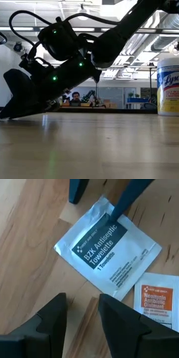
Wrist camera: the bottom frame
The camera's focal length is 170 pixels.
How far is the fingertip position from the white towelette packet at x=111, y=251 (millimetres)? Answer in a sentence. The gap between the jaw tips and the white towelette packet at x=111, y=251 is about 38 mm.
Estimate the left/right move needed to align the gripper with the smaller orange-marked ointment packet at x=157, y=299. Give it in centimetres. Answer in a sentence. Centering the tool tip on the smaller orange-marked ointment packet at x=157, y=299 calls for a sideways translation of 5 cm right.
